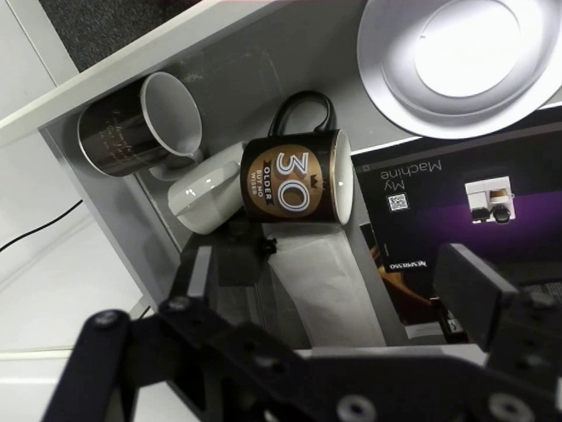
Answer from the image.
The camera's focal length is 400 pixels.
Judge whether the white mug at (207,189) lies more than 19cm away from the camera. yes
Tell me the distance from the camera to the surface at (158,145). 37.9cm
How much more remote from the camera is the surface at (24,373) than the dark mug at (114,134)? 9.9cm
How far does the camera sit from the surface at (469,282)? 14.1cm
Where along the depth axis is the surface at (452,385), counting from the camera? 7.9cm
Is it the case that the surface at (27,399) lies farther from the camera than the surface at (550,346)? yes
